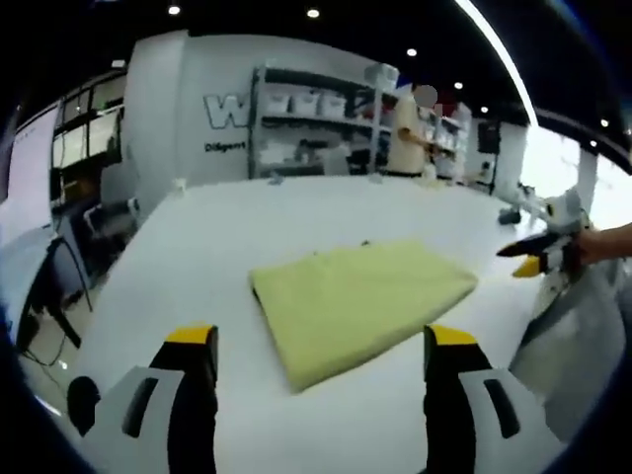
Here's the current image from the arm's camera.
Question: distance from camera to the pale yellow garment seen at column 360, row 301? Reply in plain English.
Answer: I'd say 0.29m.

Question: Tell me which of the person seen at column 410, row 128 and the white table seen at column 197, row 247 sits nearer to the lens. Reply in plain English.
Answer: The nearer one is the white table.

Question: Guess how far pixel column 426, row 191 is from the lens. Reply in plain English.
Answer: 1.12m or so.

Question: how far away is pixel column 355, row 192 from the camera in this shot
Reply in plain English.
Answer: 0.91m.

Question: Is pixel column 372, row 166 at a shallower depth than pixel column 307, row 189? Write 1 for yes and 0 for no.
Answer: 0

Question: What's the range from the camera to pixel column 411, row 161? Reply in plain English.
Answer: The camera is 1.52m from pixel column 411, row 161.

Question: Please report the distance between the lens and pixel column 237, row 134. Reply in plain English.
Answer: Maybe 2.29m.

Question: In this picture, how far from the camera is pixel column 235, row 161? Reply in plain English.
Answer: It's about 2.42m away.

